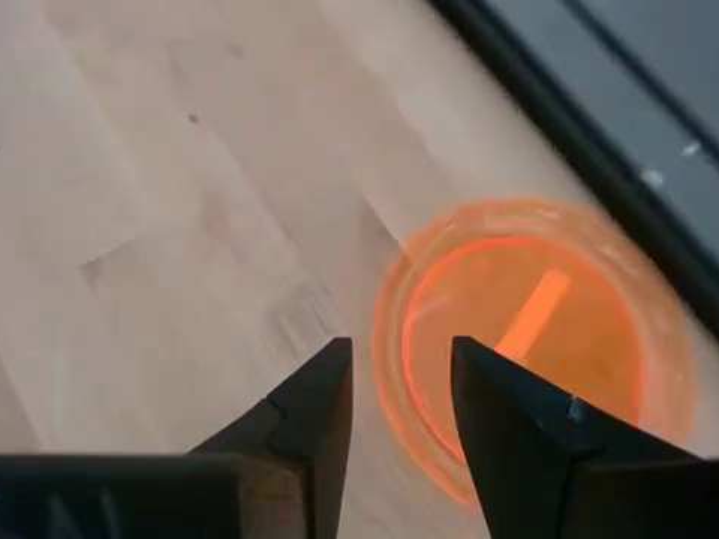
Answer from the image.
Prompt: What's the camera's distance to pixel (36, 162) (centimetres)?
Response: 23.9 cm

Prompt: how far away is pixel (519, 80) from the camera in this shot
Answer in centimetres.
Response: 28.0 cm

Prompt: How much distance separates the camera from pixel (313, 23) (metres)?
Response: 0.287 m

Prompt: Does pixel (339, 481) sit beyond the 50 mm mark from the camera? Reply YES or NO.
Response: YES

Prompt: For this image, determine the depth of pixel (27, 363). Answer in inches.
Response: 8.3 in

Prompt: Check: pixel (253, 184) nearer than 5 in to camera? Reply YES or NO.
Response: NO

